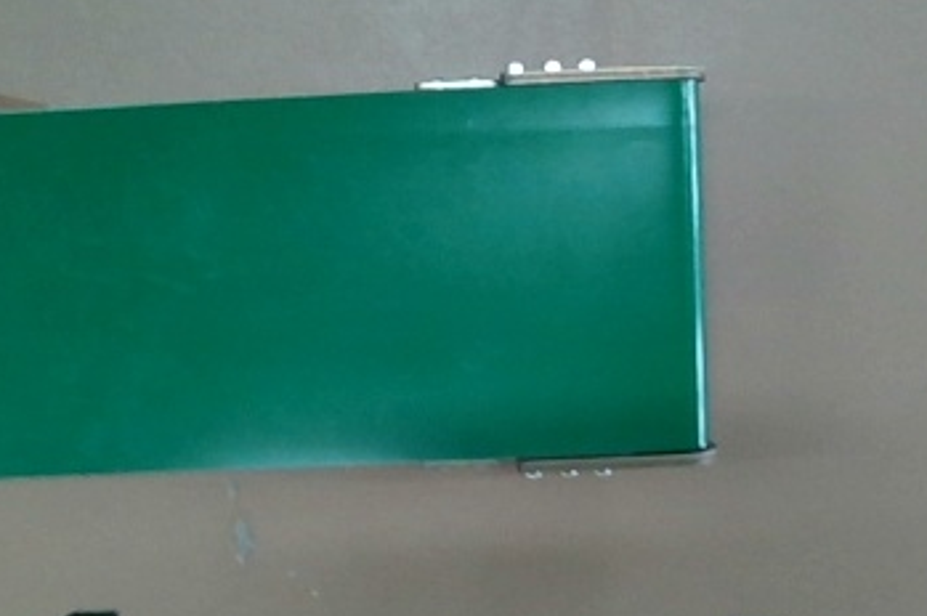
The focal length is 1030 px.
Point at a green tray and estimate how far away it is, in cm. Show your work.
Location: (407, 274)
Opposite edges: (166, 107), (176, 468)
Size in the image = sqrt((176 - 166)^2 + (468 - 107)^2) = 361 px
Actual size: about 14.4 cm
Depth = focal length * actual size / size in the image = 1030 * 14.4 / 361 = 41.1 cm
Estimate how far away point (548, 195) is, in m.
0.41
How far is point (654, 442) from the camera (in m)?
0.41
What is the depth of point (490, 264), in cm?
41.0
